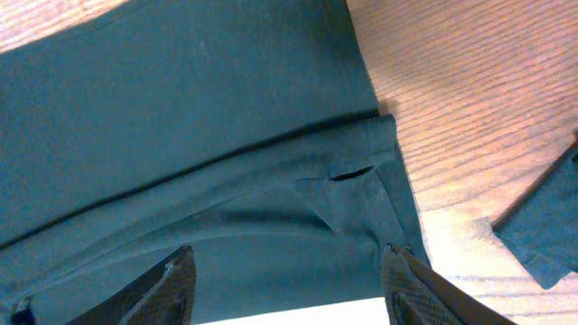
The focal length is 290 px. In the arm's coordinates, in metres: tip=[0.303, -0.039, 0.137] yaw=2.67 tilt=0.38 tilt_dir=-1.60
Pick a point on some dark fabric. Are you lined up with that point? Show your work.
Dark fabric: pixel (536, 230)
Where the gripper would land: (317, 187)
Error right in the image: about 0.160 m
Error up in the image: about -0.026 m
Image right, in the arm's axes = (cos(yaw), sin(yaw)) = (cos(2.67), sin(2.67)) = (-0.891, 0.454)
Image up, in the arm's axes = (-sin(yaw), cos(yaw)) = (-0.454, -0.891)
Move = error right * image right + error up * image up = 0.160 * (-0.891, 0.454) + (-0.026) * (-0.454, -0.891) = (-0.131, 0.096) m
New position = tip + move = (0.303, -0.039) + (-0.131, 0.096) = (0.172, 0.057) m
Distance to move = sqrt((-0.131)^2 + 0.096^2) = 0.162 m
Lined up (within 0.02 m)? 0.162 >= 0.02, so no
